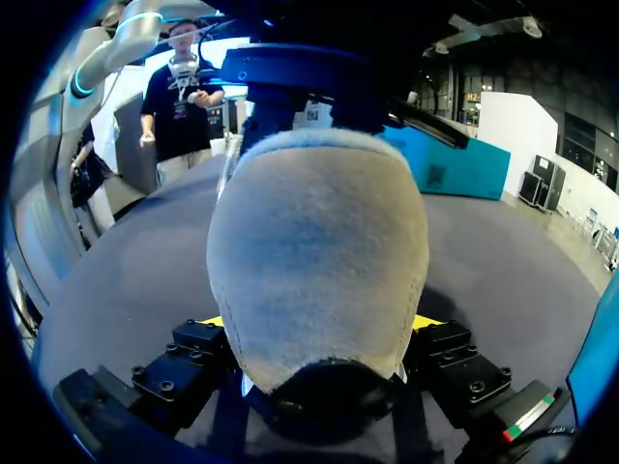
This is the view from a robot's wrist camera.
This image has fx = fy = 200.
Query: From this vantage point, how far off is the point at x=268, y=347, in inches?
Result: 2.1 in
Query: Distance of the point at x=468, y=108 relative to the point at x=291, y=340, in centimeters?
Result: 716.5 cm
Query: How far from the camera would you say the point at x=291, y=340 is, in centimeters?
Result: 5.1 cm
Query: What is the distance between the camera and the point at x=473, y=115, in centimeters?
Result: 402.0 cm
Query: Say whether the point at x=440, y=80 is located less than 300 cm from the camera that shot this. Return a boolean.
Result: False
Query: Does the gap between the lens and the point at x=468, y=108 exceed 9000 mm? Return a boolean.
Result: False
